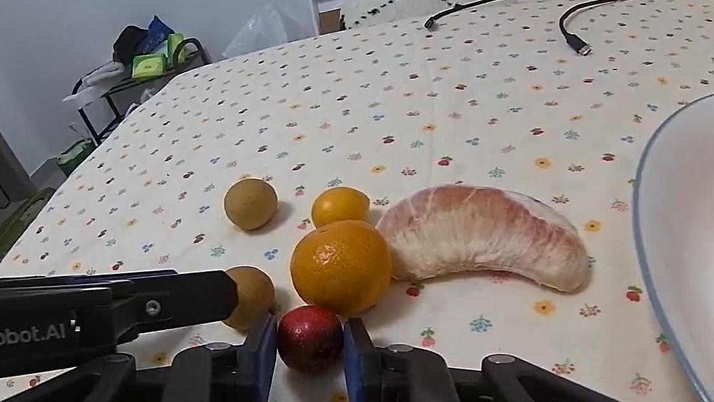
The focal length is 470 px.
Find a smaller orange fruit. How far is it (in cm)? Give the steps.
Pixel: (339, 202)
Edge pixels: (312, 209), (369, 201)
Span in pixels = √((369 - 312)² + (209 - 201)²) = 58 px
Physical span ≈ 2.7 cm
Depth = focal length × physical span / span in pixels = 470 × 2.7 / 58 = 21.9 cm
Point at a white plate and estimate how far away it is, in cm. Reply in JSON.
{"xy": [708, 276], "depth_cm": 12.8}
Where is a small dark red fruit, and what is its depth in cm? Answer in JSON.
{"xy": [308, 331], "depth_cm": 13.6}
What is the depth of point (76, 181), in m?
0.40
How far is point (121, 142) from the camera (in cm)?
42.8
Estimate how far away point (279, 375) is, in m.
0.17
